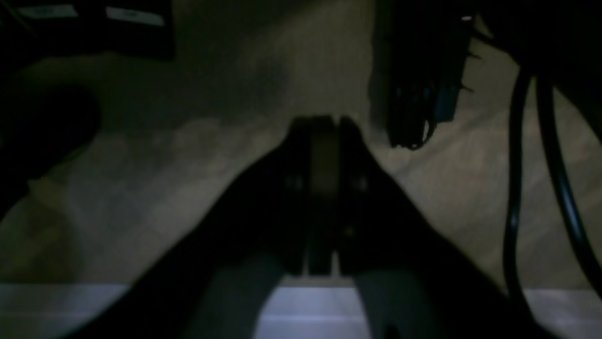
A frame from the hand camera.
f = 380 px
Query: distance camera the spot at (374, 73)
[millimeters]
Result: From the lens, the spot at (374, 73) is about 657 mm away.
Query: Along the viewing direction, how far away is the spot at (227, 69)? [millimeters]
Result: Relative to the camera, the spot at (227, 69) sits at a depth of 670 mm.
Query: Which has more distance from the camera: the spot at (209, 2) or the spot at (53, 77)?
Result: Of the spot at (53, 77) and the spot at (209, 2), the one sitting further away is the spot at (53, 77).
Query: The spot at (53, 77) is how far from the spot at (166, 139)? [millimeters]
Result: Between the spot at (166, 139) and the spot at (53, 77), the distance is 223 mm.
